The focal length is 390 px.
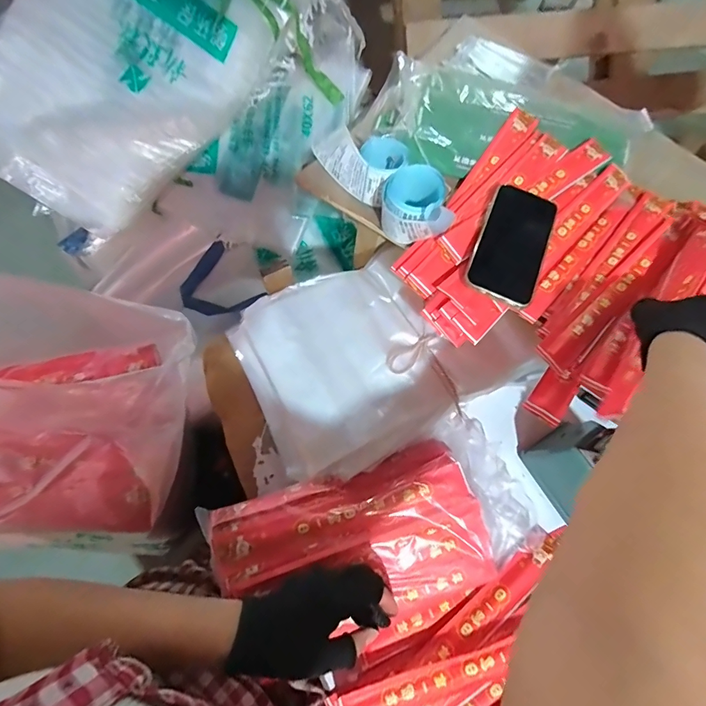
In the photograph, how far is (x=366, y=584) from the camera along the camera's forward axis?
1.179 feet

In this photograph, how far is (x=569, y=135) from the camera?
1.625 ft

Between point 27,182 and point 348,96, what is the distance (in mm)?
626

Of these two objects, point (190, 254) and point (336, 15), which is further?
point (336, 15)

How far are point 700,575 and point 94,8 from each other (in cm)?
106.3

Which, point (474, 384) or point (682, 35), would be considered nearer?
point (474, 384)

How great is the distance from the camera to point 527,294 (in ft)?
1.31

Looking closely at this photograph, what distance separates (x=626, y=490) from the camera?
232mm

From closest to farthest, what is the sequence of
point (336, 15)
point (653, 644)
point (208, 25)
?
point (653, 644), point (208, 25), point (336, 15)

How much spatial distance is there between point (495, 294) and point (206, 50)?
68.9 cm

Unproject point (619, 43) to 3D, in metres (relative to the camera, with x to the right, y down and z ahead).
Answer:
(0.595, -0.691, 0.879)

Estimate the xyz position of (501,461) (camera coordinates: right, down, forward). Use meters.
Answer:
(0.185, 0.135, 0.489)

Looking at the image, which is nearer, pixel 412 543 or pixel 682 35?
pixel 412 543

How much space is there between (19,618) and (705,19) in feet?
5.13

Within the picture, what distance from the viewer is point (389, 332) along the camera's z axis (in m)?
0.48

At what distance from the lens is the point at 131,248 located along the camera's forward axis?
700mm

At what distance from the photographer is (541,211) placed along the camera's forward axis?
1.438 ft

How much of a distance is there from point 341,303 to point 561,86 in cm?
49.6

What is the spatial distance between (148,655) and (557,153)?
66.8cm

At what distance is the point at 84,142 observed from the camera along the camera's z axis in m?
0.71

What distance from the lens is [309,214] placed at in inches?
29.08

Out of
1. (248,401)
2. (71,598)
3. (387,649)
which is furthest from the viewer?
(248,401)

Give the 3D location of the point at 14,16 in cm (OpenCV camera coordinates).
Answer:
(-57.5, -57.1, 66.7)
